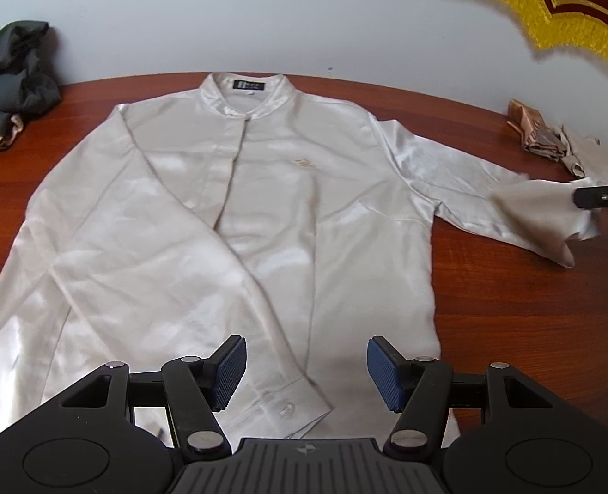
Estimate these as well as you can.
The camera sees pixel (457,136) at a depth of 21.9 in.
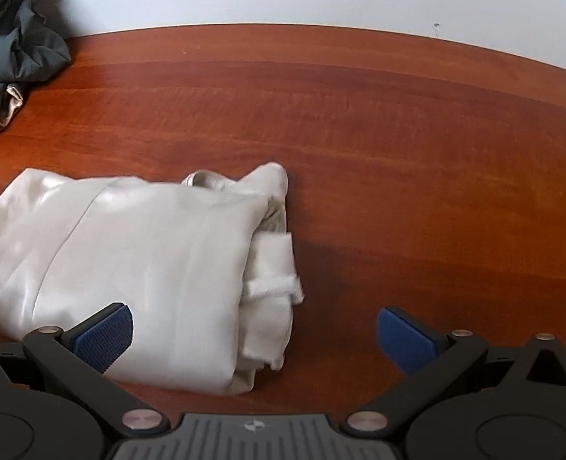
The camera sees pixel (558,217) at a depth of 11.9 in.
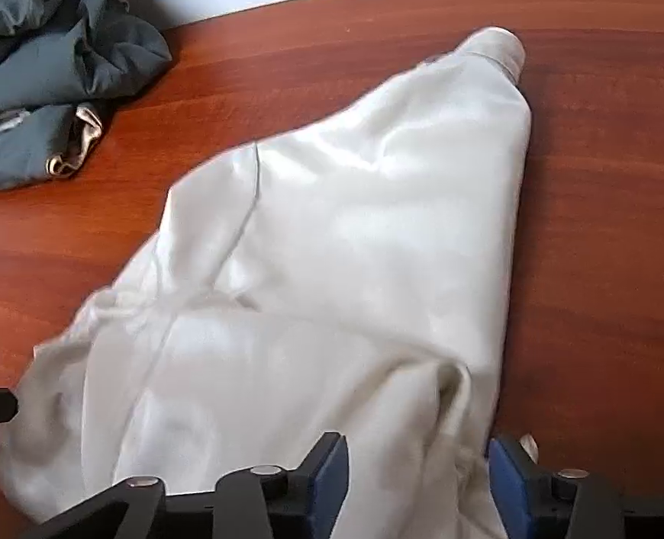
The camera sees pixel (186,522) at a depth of 3.4 in.
